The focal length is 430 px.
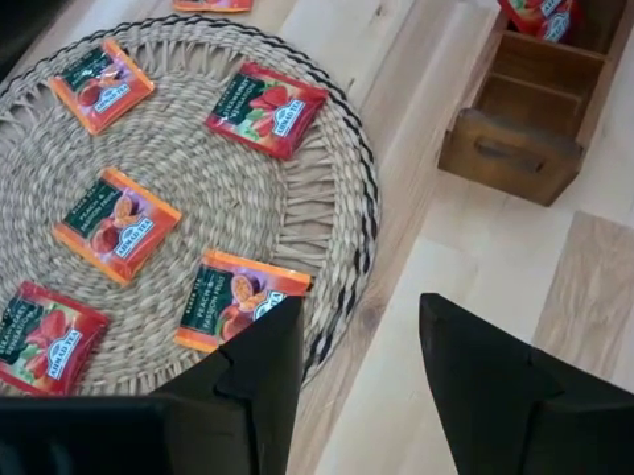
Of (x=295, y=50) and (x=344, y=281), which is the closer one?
(x=344, y=281)

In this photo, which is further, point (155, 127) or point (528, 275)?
point (155, 127)

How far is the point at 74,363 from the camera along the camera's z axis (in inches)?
10.99

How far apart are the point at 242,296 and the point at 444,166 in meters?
0.163

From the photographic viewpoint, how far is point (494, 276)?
270 millimetres

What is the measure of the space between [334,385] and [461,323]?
0.192m

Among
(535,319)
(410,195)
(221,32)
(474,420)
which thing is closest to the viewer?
(474,420)

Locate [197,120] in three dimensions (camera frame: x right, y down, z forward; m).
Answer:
(-0.094, -0.092, 0.337)

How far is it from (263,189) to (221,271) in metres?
0.066

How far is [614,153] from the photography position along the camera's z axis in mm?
284

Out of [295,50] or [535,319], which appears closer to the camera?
[535,319]

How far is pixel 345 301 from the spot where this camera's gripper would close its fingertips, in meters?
0.166

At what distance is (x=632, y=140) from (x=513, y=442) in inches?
12.01

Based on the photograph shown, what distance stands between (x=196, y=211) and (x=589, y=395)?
0.936ft

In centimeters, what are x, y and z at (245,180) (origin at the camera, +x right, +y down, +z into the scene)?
(-5.2, -4.2, 31.3)

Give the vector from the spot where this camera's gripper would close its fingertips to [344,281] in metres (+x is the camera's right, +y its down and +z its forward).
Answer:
(0.005, 0.008, 0.167)

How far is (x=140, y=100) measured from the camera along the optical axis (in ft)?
1.155

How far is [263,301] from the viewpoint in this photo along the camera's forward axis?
27.4 cm

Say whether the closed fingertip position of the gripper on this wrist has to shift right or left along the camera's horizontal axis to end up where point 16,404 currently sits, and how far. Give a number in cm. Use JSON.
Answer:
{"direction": "left", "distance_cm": 3.6}

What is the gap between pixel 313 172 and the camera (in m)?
0.310

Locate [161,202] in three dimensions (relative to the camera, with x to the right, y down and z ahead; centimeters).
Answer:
(-11.2, -2.5, 31.2)

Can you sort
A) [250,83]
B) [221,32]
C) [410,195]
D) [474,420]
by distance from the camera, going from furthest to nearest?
[221,32]
[250,83]
[410,195]
[474,420]

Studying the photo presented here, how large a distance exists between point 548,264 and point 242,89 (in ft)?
0.826

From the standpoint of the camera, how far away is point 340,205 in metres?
0.296

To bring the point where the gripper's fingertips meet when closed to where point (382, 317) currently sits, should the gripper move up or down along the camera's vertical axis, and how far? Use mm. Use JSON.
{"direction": "down", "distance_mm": 31}

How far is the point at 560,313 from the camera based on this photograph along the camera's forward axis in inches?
10.07

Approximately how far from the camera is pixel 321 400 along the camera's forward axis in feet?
0.853
